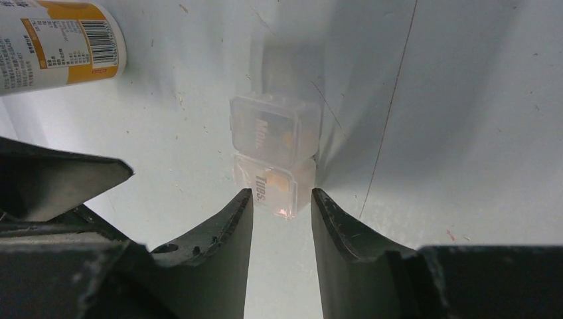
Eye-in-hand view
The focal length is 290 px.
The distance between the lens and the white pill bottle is 160 mm.
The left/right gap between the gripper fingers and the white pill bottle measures 126 mm to the left.
